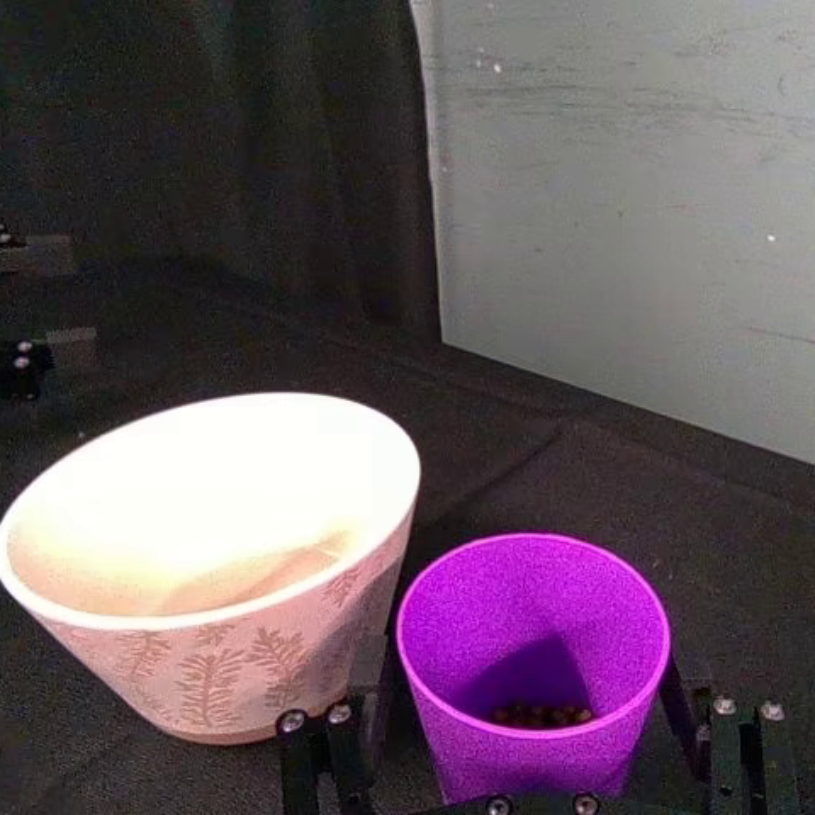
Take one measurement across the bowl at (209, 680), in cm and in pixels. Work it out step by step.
Real size ≈ 12.8 cm
Opposite edges: (103, 681), (353, 403)
Size in pixels = √((353 - 103)² + (681 - 403)²) = 374 px
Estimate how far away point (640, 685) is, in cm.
14.9
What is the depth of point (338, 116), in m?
0.774
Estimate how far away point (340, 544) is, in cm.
28.6
